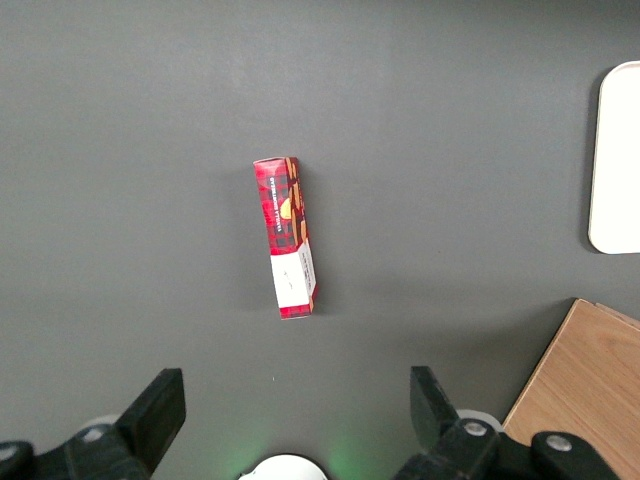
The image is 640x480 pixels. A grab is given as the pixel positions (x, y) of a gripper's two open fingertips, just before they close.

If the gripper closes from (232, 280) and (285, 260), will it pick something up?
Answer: No

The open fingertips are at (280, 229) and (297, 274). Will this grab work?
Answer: No

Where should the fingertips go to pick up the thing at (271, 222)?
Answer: [[258, 235], [311, 230]]

